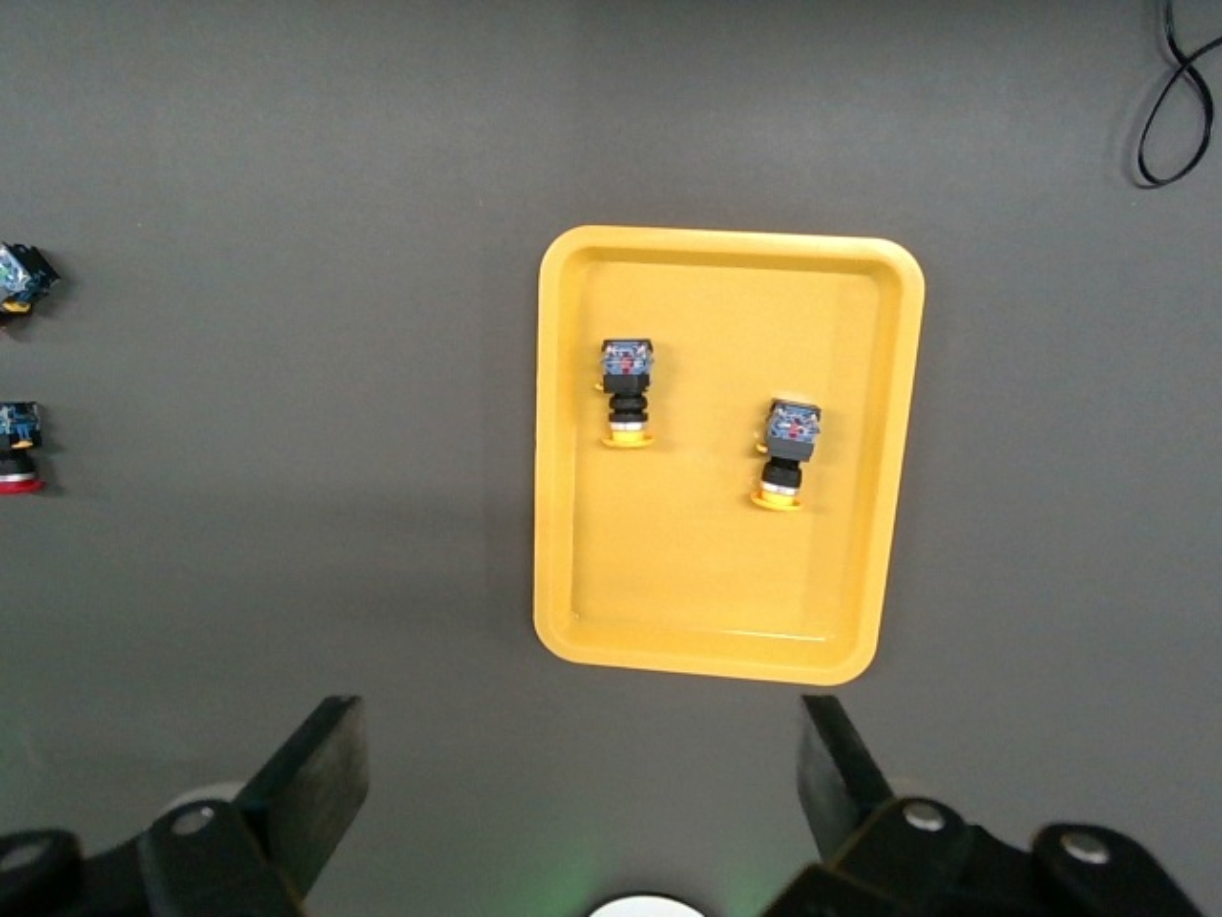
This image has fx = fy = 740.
the yellow tray @ <663, 572> width (real): 261 mm
the yellow tray @ <663, 572> depth estimate: 589 mm
